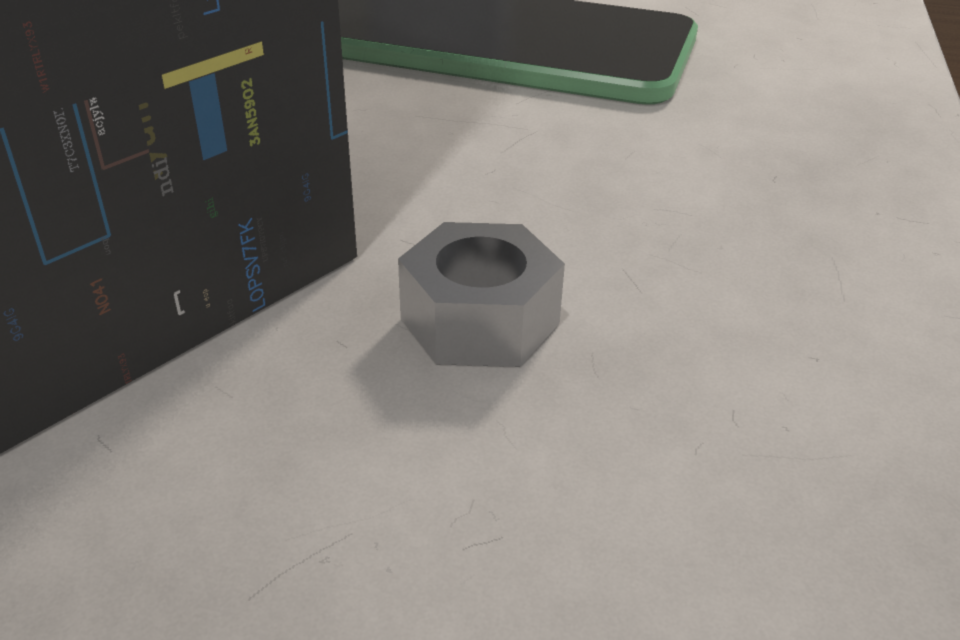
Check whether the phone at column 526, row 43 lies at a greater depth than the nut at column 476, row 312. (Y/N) Y
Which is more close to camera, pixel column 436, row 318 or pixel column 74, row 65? pixel column 74, row 65
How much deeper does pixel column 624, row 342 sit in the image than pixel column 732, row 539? 4cm
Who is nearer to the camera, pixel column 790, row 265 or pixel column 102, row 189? pixel column 102, row 189
